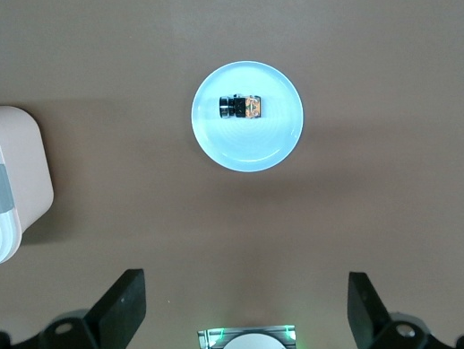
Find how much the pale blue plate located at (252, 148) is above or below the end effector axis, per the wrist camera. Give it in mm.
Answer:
up by 18 mm
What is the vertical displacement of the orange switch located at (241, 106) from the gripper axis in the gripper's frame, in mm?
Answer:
up by 90 mm
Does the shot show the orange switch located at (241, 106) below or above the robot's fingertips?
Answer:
above
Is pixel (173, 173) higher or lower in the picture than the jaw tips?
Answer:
higher
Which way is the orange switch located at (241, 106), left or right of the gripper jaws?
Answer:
left
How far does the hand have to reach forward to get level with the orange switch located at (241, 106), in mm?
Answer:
409 mm
